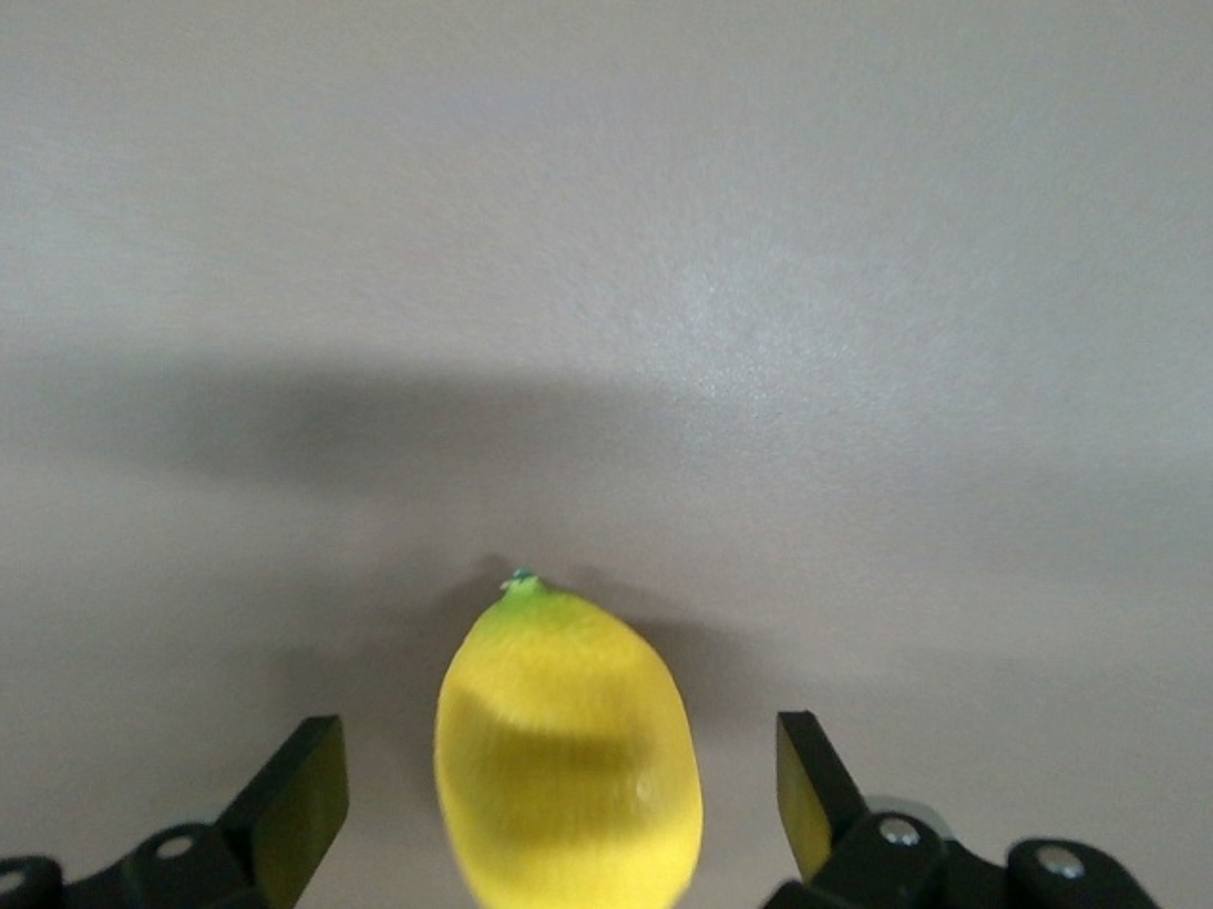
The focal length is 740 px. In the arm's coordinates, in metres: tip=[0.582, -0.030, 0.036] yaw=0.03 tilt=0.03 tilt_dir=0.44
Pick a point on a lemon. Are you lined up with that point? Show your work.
Lemon: at (565, 758)
Where the gripper would land: (563, 724)
Gap right in the image ≈ 0.001 m
Gap up in the image ≈ 0.000 m
Image right, in the arm's axes = (cos(yaw), sin(yaw)) = (cos(0.03), sin(0.03)) = (1.000, 0.030)
Image up, in the arm's axes = (-sin(yaw), cos(yaw)) = (-0.030, 1.000)
Move = gap right × image right + gap up × image up = 0.001 × (1.000, 0.030) + 0.000 × (-0.030, 1.000) = (0.001, 0.000) m
Goal = tip + move = (0.582, -0.030) + (0.001, 0.000) = (0.583, -0.030) m
Length of the move = √(0.001² + 0.000²) = 0.001 m
Lined up (within 0.02 m)? 0.001 < 0.02, so yes
